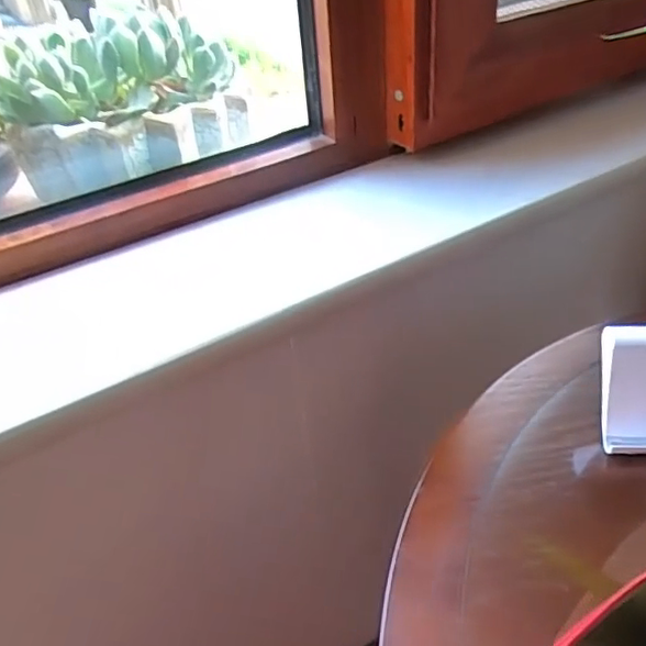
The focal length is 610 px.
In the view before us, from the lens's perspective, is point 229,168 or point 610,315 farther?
point 610,315

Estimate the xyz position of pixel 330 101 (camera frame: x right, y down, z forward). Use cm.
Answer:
(0.6, -19.7, 54.3)

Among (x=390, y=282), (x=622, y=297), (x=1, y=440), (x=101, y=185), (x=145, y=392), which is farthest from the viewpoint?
(x=622, y=297)

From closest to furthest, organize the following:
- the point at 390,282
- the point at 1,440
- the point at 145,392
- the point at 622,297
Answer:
1. the point at 1,440
2. the point at 145,392
3. the point at 390,282
4. the point at 622,297

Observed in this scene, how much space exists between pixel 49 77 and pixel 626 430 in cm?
51.5

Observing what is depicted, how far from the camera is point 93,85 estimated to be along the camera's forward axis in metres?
0.536

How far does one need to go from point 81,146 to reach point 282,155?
0.173m

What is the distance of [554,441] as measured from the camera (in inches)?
14.96

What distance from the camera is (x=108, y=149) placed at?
0.514 meters

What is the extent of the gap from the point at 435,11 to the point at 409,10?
0.070 feet

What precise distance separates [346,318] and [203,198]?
0.593 ft

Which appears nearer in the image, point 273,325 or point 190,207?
point 273,325

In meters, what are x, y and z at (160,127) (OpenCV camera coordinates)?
(-0.136, -0.164, 0.518)

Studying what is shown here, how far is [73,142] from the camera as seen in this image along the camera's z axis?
1.672ft

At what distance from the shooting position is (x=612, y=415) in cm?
36.5

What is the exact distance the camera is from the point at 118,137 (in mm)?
504

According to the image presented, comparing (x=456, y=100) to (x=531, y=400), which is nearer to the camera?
(x=531, y=400)

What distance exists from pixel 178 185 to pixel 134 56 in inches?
4.17

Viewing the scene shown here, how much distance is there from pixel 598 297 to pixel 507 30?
315 millimetres

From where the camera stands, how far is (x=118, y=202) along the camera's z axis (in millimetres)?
497

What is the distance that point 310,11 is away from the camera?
0.509 metres

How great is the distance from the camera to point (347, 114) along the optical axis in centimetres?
54.4

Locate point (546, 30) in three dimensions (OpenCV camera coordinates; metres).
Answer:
(0.206, -0.270, 0.557)
